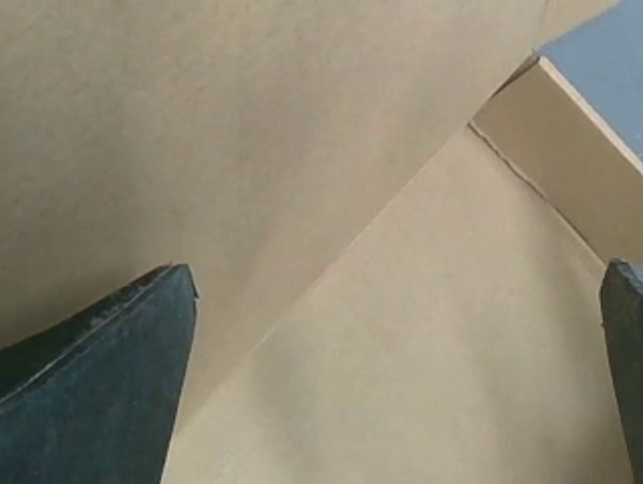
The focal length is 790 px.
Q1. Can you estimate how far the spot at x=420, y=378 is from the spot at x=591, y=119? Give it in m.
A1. 0.134 m or so.

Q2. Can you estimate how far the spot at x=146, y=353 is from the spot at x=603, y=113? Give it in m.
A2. 0.355 m or so.

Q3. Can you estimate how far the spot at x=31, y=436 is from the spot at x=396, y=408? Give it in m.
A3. 0.255 m or so.

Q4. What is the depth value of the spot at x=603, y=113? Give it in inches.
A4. Somewhere near 16.5 in.

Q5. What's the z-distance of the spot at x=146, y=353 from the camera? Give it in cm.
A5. That's 12.8 cm.

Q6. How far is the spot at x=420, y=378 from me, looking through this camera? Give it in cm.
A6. Around 34.0 cm.

